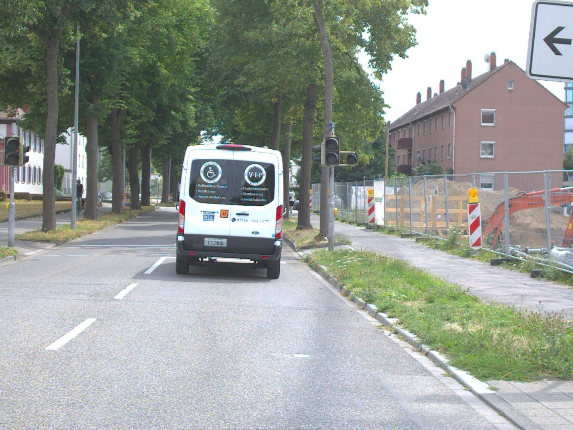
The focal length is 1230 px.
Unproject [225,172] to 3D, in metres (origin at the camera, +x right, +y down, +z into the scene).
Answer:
(-1.11, -0.76, 22.19)

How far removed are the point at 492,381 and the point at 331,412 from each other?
204 centimetres

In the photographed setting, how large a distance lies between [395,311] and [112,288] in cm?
548

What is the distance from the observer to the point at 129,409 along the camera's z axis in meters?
8.74

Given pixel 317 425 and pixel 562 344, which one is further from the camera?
pixel 562 344

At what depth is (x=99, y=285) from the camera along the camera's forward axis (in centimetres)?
2090

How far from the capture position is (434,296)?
18.9 m

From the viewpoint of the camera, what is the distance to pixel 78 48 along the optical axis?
43.3 meters

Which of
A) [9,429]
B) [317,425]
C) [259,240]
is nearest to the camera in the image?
[9,429]

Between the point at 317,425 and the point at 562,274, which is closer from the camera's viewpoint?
the point at 317,425

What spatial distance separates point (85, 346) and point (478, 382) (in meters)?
3.94

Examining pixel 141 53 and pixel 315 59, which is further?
pixel 141 53

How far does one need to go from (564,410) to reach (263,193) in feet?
44.0

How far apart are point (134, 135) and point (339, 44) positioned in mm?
28743

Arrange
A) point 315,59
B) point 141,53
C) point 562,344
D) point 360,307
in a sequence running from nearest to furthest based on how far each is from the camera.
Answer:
point 562,344
point 360,307
point 315,59
point 141,53

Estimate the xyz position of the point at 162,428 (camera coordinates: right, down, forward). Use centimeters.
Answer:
(-82, 140, 809)

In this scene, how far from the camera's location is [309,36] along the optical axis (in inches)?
1432

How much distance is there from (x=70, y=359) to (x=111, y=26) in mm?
28375

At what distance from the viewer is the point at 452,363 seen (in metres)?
11.7

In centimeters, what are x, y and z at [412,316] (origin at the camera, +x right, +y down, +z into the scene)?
(162, 129, 1584)

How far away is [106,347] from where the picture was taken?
1212cm

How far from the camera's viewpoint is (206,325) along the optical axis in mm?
14631

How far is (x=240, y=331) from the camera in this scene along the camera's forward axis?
14144 millimetres
